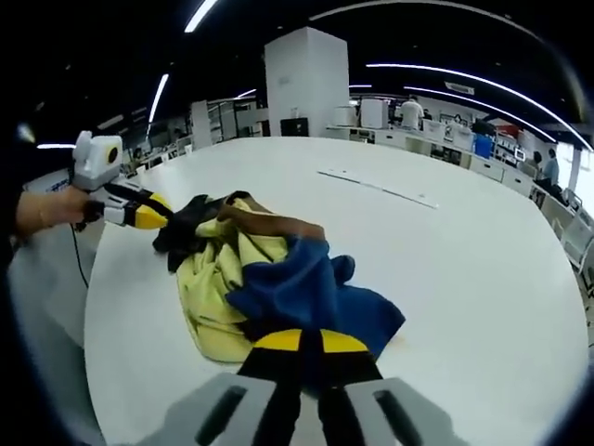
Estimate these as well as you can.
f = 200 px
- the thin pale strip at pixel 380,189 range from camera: 374 mm
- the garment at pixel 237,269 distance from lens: 147 mm
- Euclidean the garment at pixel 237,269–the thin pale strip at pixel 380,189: 333 mm
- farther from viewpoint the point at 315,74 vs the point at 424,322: the point at 315,74
